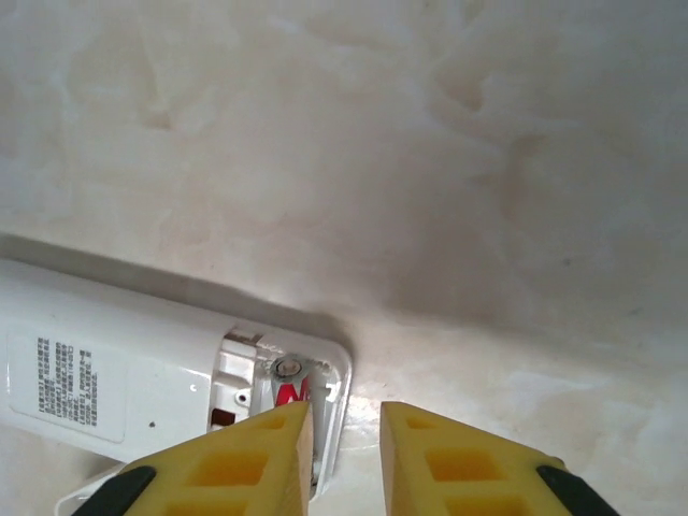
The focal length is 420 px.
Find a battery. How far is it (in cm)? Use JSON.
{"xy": [290, 370], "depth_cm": 11.7}
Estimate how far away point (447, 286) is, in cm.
11.6
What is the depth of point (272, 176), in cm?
11.9
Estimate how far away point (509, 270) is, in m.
0.112
